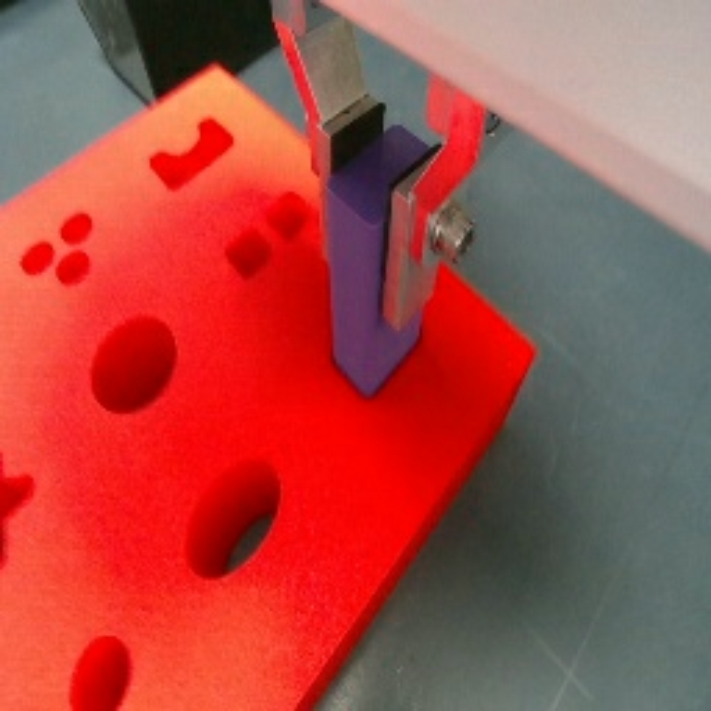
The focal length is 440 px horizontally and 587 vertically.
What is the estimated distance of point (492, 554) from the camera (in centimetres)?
19.4

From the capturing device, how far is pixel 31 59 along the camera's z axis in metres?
0.367

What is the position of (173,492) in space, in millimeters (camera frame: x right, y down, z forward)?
(-63, 37, 158)

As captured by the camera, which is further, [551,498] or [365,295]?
[551,498]

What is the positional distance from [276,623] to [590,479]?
6.15 inches

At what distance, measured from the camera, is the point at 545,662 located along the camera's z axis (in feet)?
0.577

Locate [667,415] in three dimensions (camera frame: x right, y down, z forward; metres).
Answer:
(0.164, 0.022, 0.220)

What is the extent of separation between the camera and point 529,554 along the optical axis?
0.636 feet

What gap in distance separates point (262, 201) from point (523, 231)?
16.3 cm

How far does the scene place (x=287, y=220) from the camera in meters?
0.225

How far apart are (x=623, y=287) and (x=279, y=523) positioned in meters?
0.224

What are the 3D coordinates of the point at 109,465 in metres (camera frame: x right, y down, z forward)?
(-0.090, 0.030, 0.163)

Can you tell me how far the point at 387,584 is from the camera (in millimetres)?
162

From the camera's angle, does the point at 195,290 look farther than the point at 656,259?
No

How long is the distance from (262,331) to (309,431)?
42 millimetres

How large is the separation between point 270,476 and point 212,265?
0.265 ft

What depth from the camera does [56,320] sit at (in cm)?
19.1

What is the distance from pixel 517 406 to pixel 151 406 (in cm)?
17.4

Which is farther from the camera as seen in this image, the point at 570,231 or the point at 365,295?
the point at 570,231

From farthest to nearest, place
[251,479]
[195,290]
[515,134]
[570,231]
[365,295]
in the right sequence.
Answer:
[515,134] > [570,231] > [195,290] > [251,479] > [365,295]

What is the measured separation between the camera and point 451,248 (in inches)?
4.39

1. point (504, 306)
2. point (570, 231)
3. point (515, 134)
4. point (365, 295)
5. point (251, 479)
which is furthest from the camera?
point (515, 134)

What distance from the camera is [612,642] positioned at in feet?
0.585
